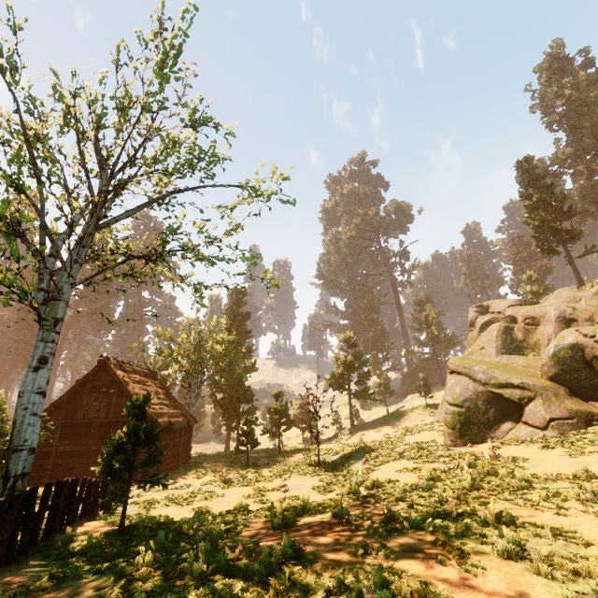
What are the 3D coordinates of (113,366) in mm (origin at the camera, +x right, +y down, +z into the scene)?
(-13550, 4949, 21844)

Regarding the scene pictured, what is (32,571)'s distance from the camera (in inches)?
234

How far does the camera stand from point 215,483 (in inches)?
690

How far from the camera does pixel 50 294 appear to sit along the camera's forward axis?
941 centimetres

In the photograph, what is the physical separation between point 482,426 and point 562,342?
6165 millimetres

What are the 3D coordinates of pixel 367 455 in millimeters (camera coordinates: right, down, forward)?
(4084, 9307, 17781)

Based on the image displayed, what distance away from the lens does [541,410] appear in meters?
14.5

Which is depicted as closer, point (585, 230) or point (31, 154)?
point (31, 154)

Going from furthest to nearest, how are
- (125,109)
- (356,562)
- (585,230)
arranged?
(585,230)
(125,109)
(356,562)

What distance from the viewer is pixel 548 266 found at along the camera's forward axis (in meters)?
53.1

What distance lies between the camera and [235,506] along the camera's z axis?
1212cm

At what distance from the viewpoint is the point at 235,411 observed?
110ft

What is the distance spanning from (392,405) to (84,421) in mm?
47400

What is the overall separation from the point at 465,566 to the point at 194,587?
434cm

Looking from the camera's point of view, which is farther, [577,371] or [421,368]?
[421,368]

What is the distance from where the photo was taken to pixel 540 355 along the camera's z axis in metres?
23.9

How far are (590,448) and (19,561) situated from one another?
1822cm

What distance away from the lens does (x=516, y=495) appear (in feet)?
26.3

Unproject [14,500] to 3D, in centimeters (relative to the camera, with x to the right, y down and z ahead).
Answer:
(-615, 435, 646)

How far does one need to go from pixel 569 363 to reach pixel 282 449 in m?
26.9

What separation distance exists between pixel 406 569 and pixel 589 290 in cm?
2976

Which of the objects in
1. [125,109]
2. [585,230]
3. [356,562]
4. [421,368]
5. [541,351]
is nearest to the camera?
[356,562]

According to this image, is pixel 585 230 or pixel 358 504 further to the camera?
pixel 585 230
